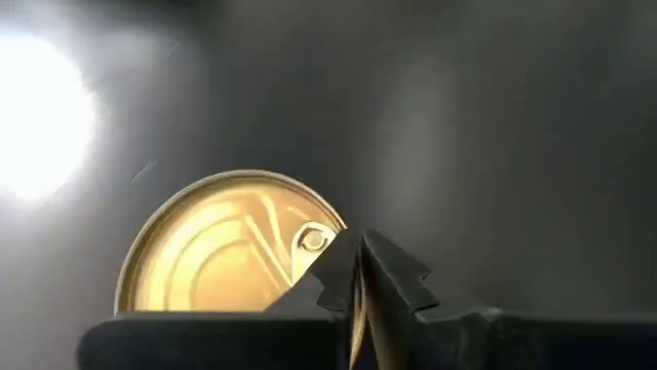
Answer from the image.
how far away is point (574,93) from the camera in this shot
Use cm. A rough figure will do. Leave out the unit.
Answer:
15
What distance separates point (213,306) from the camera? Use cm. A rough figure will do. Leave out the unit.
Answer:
13
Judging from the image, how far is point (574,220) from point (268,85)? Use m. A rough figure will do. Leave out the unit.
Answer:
0.15
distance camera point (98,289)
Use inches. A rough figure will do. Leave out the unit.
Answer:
6
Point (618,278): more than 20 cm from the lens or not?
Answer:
No
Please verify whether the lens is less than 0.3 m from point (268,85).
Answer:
Yes
